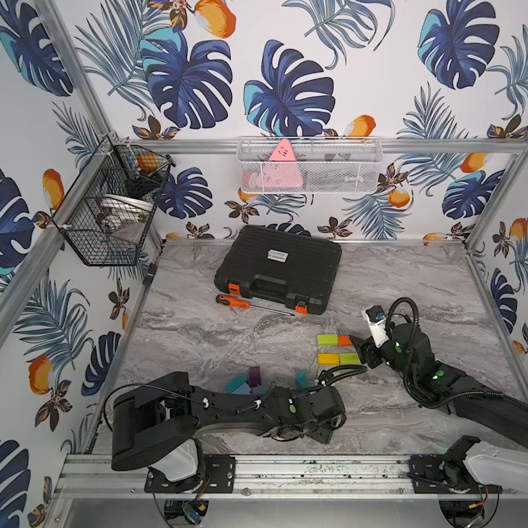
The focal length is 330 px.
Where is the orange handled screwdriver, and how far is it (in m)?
(222, 300), 1.044 m
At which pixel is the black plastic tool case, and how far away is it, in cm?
(297, 271), 104.3 cm
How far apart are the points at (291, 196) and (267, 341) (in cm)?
49.7
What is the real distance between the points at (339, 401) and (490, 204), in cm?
87.3
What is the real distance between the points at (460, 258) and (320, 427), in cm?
82.7
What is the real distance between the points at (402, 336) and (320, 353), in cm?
36.1
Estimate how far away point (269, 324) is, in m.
1.02
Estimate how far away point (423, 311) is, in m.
1.05
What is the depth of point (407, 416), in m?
0.85
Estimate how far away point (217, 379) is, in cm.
91.5
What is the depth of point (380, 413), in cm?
85.1
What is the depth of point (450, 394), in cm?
58.5
